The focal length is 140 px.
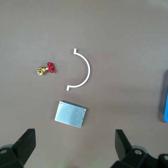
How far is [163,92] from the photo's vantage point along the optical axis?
2.121 feet

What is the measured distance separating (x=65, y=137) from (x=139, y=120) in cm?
38.1

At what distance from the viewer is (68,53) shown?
641 mm

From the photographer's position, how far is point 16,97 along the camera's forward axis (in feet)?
2.209

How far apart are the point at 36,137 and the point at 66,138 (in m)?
0.155

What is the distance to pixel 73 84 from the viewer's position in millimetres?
656

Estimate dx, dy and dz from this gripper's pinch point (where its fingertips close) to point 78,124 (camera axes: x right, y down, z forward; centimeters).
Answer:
(-1.5, 12.8, 47.9)

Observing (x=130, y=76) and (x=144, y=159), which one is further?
(x=130, y=76)

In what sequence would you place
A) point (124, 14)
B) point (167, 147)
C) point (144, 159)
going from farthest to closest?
point (167, 147) > point (124, 14) > point (144, 159)

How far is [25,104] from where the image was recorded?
0.676 meters

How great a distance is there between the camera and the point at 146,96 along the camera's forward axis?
2.136 ft

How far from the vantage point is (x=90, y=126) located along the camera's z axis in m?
0.677

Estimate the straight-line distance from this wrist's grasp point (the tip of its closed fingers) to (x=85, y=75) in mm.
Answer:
498

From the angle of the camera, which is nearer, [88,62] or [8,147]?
[8,147]

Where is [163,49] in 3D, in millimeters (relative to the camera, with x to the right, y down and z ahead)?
(366, -158, 624)

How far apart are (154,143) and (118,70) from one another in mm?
413

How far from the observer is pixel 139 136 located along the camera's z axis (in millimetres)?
675

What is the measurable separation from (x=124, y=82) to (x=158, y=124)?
10.71 inches

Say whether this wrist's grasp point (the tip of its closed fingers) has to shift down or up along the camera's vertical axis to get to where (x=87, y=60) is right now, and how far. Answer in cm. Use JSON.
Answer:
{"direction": "up", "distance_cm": 17.7}

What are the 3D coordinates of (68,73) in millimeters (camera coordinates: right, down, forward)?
(-75, -49, 651)

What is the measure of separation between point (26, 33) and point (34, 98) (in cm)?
31.5

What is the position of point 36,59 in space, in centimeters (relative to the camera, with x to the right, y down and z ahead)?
(-22.9, -12.0, 64.9)

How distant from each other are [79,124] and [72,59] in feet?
1.012

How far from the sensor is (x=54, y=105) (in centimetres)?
67.1

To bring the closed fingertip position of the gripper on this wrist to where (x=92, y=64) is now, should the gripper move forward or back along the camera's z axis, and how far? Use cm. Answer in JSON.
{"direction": "forward", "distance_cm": 47.9}

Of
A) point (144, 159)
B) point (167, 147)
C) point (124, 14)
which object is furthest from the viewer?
point (167, 147)

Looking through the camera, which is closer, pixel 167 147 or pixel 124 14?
pixel 124 14
